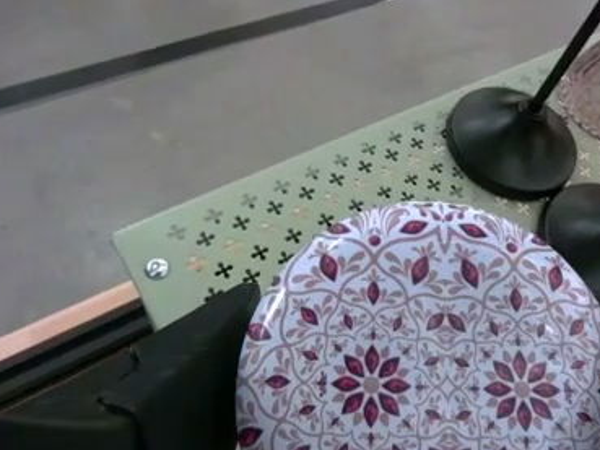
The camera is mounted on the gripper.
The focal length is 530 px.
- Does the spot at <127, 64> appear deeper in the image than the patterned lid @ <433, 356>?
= yep
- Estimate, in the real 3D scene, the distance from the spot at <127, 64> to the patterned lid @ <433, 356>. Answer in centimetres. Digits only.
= 163.0
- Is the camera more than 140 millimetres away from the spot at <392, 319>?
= nope
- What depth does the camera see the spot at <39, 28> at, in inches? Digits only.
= 63.1
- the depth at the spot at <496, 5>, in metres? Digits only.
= 1.930
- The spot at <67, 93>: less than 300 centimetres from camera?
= yep
